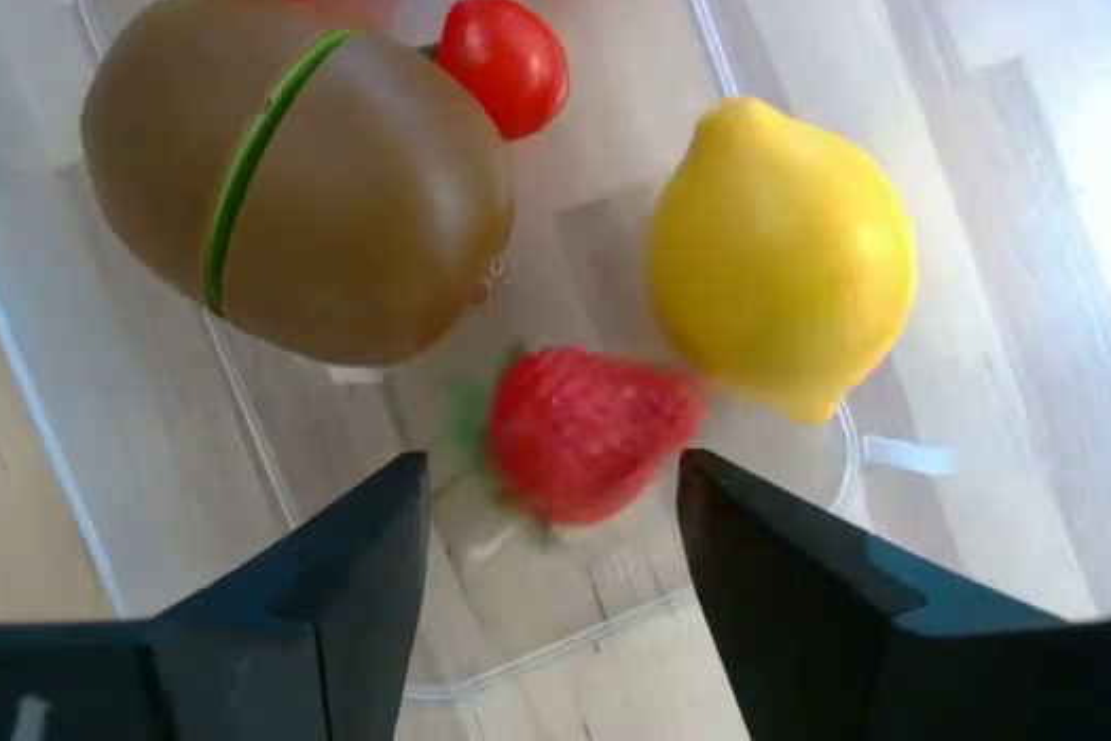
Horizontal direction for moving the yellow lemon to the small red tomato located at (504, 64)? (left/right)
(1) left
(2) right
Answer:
(1)
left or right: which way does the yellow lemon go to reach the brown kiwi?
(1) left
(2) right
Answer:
(1)
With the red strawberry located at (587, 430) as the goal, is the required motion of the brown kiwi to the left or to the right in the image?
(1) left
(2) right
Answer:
(2)
